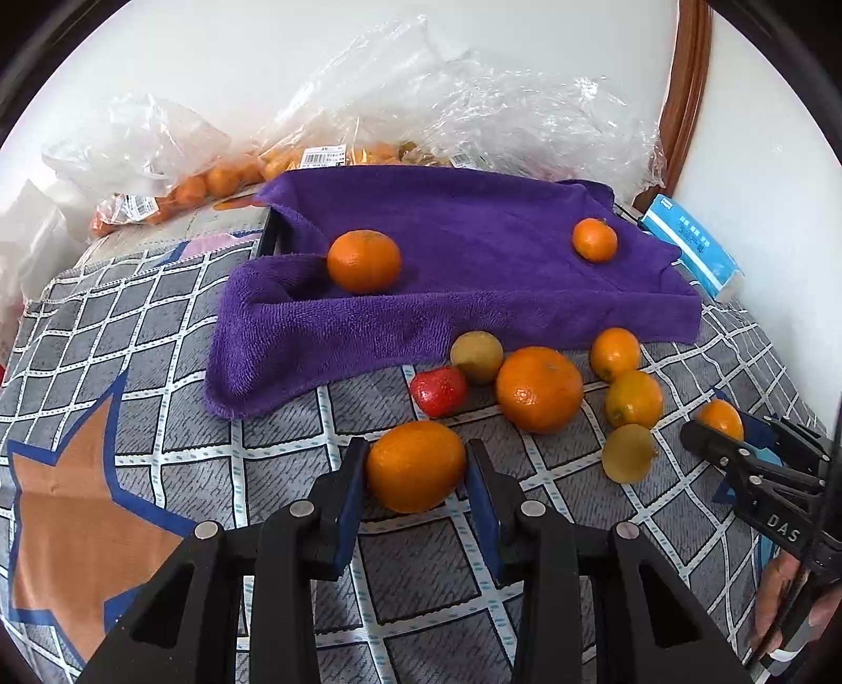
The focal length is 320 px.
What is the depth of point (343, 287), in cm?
16.7
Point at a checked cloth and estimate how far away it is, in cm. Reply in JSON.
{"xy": [158, 369], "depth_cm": 13.4}
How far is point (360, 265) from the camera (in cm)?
16.0
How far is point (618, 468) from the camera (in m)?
0.12
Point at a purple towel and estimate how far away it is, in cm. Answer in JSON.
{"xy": [474, 274], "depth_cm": 20.7}
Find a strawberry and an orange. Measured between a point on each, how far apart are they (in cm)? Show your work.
Strawberry: pixel (438, 391), depth ≈ 12.7 cm
Orange: pixel (414, 466), depth ≈ 10.1 cm
Difference in the image plane ≈ 2.4 cm
Depth difference = 12.7 - 10.1 = 2.6 cm
Straight-line distance = sqrt(difference in the image plane^2 + depth difference^2) = sqrt(2.4^2 + 2.6^2) = 3.5 cm
